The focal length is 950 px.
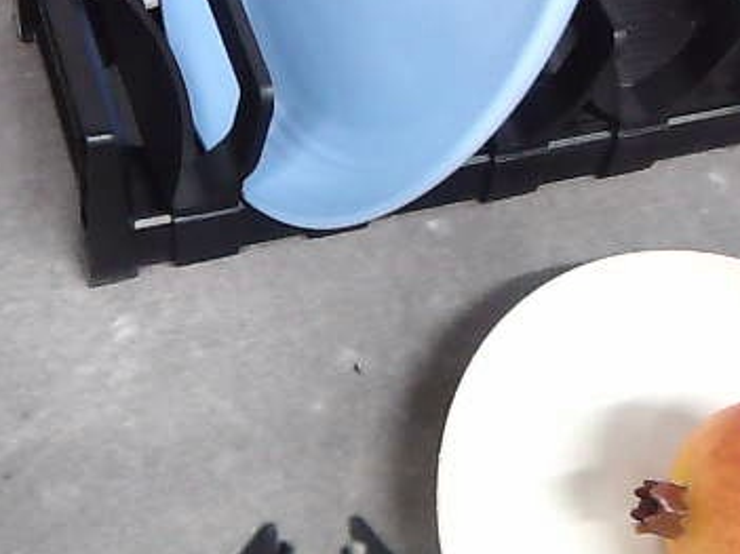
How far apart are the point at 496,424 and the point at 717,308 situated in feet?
0.34

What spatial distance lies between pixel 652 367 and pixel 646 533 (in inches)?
2.40

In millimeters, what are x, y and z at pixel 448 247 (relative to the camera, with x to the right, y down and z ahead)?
(30, -11, 367)

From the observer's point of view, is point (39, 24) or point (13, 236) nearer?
point (13, 236)

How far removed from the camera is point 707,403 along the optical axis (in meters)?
0.35

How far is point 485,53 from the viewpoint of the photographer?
252 millimetres

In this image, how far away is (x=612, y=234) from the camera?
1.272 feet

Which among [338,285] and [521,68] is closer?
[521,68]

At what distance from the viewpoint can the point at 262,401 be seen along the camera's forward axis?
0.32m

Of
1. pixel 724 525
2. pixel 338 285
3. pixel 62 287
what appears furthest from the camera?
pixel 338 285

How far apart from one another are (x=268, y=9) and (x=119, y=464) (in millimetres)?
169

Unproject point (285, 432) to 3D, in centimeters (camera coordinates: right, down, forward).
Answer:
(-2.8, 5.2, 31.4)

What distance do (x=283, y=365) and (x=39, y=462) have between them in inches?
3.38

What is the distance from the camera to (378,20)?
307 millimetres

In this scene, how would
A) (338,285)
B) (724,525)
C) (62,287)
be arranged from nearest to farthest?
1. (724,525)
2. (62,287)
3. (338,285)

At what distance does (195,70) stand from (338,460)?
152 mm

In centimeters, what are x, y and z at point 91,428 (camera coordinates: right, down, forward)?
(-8.9, 4.8, 29.9)

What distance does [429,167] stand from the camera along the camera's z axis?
25.8 cm

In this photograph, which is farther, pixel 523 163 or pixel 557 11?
pixel 523 163

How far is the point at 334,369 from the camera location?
33.0 cm

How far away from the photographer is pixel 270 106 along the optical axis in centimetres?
28.8

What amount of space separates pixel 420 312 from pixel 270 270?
57mm

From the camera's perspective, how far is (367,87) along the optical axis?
0.32 m
